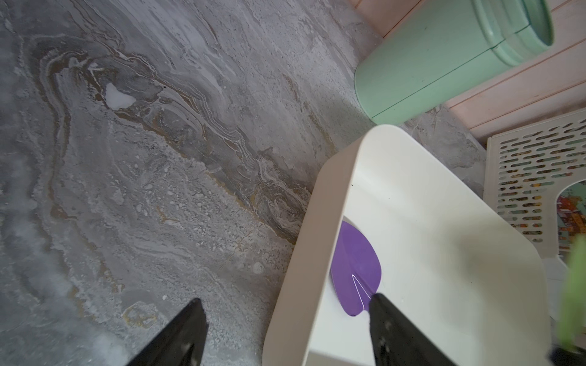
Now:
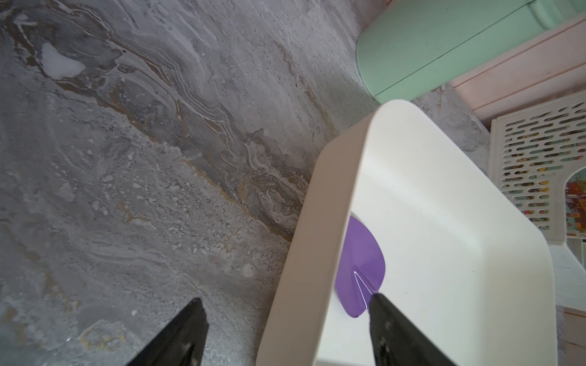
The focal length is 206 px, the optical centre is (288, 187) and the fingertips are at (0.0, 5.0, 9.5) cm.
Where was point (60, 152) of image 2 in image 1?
[115, 166]
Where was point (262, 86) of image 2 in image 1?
[272, 112]
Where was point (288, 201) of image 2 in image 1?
[293, 209]
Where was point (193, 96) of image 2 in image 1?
[216, 121]
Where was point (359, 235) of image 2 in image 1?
[356, 241]
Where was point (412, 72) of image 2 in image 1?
[402, 98]
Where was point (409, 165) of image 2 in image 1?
[401, 179]
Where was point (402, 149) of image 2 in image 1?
[394, 165]
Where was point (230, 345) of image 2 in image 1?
[241, 332]
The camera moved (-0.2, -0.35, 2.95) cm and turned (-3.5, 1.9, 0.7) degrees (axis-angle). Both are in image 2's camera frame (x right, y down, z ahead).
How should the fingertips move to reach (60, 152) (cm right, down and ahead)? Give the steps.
In image 1: (115, 166)
Lens distortion: small
With the camera's turn undone = (115, 166) rotated by (3.5, -1.9, -0.7) degrees = (101, 155)
Shift in x = 101 - 60 = 41 px
Pixels from centre = 101 - 288 = -187 px
Depth = (focal length * move right - pixels from centre * move ahead) / shift = (206 * (-0.2) - (-187) * 2.95) / 41 = (-41.2 - (-551.65)) / 41 = 510.45 / 41 = 12.4 cm
Right of the camera = (x - centre x) * depth / focal length = (60 - 288) * 12.4 / 206 = -13.7 cm
Down from the camera = (y - centre y) * depth / focal length = (152 - 187) * 12.4 / 206 = -2.1 cm
Offset = (right, down, depth) - fingertips = (-13.7, -2.1, 12.4) - (0.0, 5.0, 9.5) = (-13.7, -7.1, 2.9) cm
Would the fingertips close on that exact spot? no
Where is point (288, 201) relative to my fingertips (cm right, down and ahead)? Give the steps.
In image 1: (293, 209)
Lens distortion: small
With the camera's turn undone = (293, 209) rotated by (3.5, -1.9, -0.7) degrees = (286, 196)
Shift in y = 196 - 201 = -5 px, too small to triangulate
Depth: about 18.7 cm
Right of the camera = (x - centre x) * depth / focal length = (288 - 288) * 18.7 / 206 = 0.0 cm
Down from the camera = (y - centre y) * depth / focal length = (201 - 187) * 18.7 / 206 = 1.3 cm
Offset = (right, down, depth) - fingertips = (0.0, 1.3, 18.7) - (0.0, 5.0, 9.5) = (0.0, -3.7, 9.2) cm
Would the fingertips close on that exact spot? no
